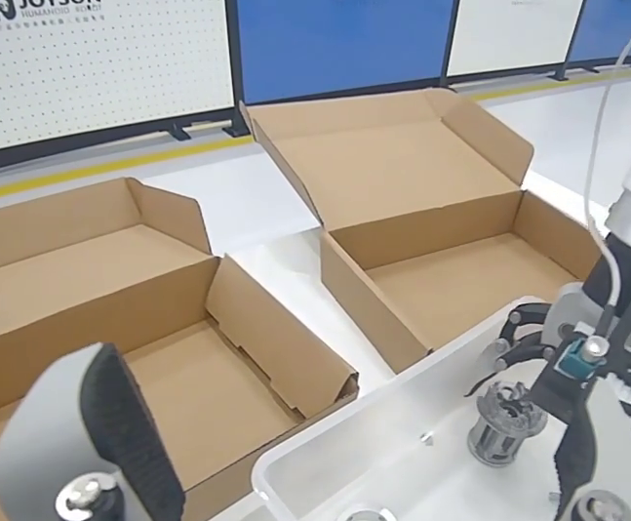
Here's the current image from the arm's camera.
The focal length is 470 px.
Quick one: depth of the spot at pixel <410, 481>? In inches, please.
14.1 inches from the camera.
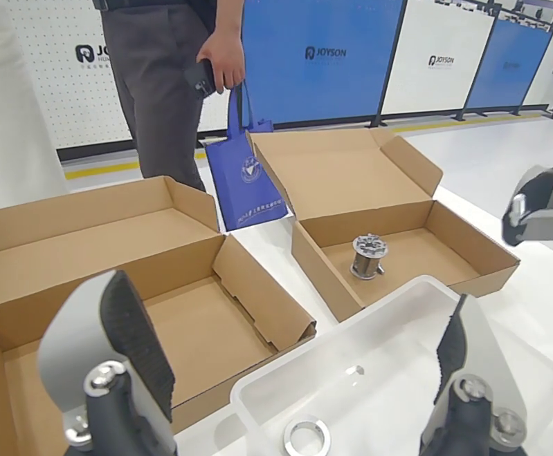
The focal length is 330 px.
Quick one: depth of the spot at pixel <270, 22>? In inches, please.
81.3 inches from the camera.
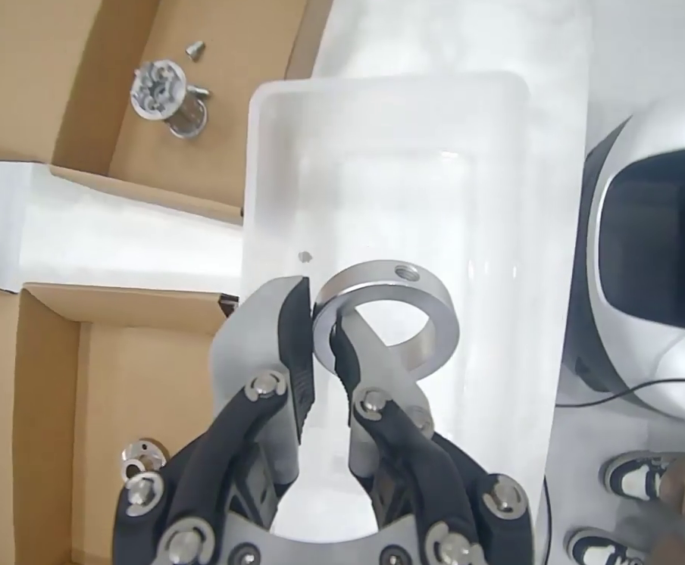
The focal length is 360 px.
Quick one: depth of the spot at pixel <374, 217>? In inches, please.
14.0 inches from the camera.
